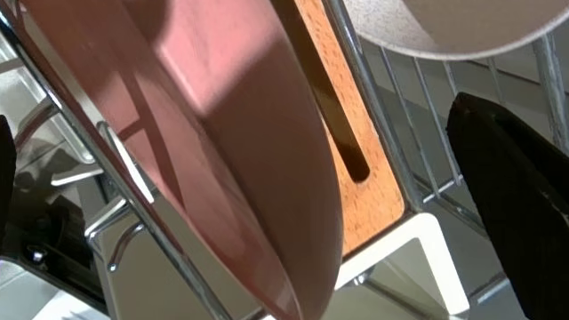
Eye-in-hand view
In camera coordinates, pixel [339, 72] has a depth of 8 inches.
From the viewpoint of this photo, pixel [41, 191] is 29 inches away.
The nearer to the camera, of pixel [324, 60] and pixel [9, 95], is pixel [324, 60].
